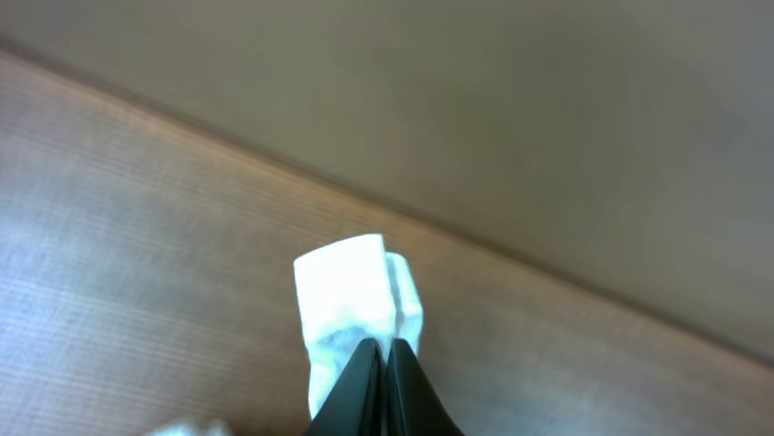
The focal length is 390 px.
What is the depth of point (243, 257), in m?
0.22
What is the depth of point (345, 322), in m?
0.10
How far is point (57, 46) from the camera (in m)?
0.19
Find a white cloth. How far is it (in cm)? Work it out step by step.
Pixel: (356, 290)
Edges: (303, 329), (422, 317)
Span in pixels = √((422 − 303)² + (329 − 317)²) = 120 px
Real span ≈ 3.3 cm
Depth = focal length × real span / span in pixels = 390 × 3.3 / 120 = 10.7 cm
